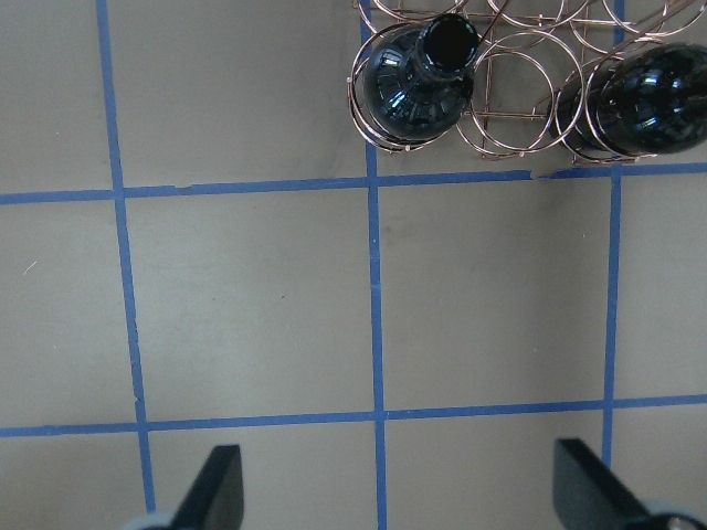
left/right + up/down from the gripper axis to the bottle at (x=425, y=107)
3.0 centimetres right, 14.0 centimetres up
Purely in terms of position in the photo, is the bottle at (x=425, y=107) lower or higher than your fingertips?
higher
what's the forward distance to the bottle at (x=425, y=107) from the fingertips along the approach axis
16.3 centimetres
